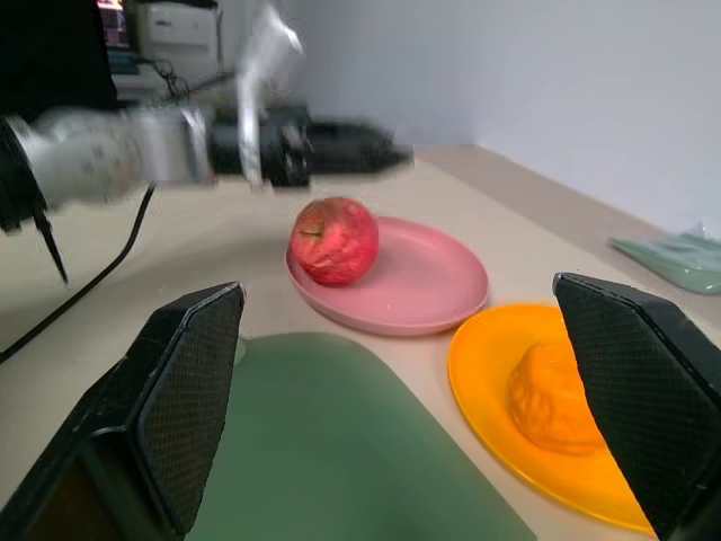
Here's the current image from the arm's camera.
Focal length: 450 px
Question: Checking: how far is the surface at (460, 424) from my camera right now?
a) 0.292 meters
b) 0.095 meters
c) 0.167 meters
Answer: a

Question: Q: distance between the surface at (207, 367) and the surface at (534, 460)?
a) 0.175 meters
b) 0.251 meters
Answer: b

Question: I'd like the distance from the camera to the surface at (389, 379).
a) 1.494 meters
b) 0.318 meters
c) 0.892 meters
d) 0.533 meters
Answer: b

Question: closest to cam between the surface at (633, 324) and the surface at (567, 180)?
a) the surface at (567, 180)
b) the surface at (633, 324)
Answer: b

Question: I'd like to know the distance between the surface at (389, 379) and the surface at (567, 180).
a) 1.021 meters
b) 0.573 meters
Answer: b

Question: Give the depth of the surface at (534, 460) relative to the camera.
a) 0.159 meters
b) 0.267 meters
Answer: b

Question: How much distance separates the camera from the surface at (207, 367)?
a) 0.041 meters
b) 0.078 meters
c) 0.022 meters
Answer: b

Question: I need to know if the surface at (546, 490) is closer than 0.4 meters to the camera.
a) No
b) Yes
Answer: b

